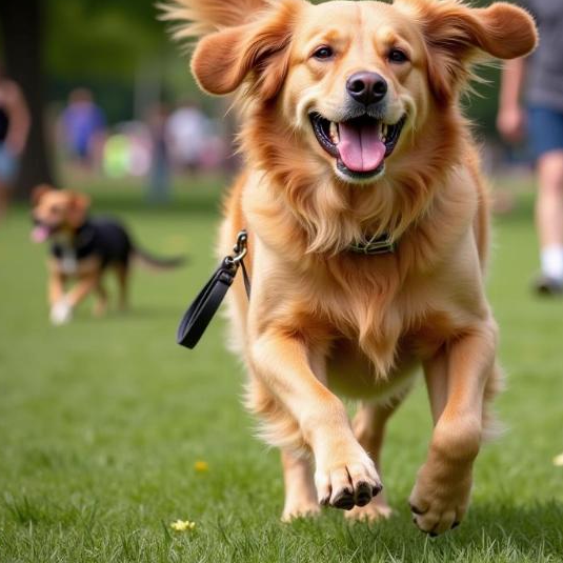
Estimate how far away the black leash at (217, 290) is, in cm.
416.8
